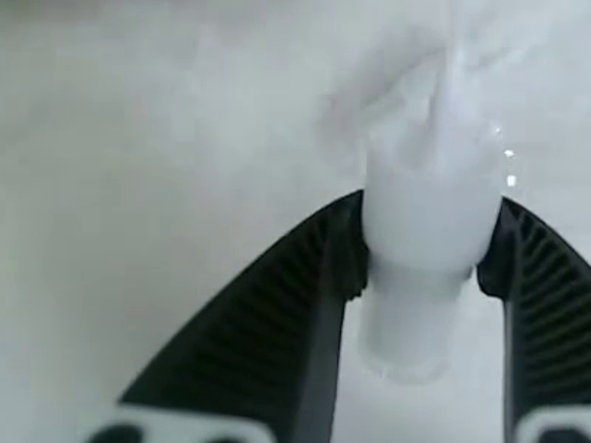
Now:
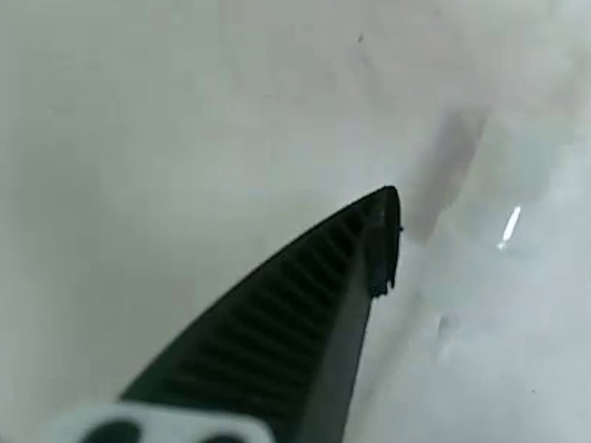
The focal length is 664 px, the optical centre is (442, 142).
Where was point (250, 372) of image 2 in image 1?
on the gripper
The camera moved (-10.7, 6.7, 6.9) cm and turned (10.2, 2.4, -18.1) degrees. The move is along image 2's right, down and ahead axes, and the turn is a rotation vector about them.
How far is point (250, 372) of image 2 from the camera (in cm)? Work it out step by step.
Match in image 1: it moves with the camera, so can't triangulate
Depth ≈ 8.9 cm
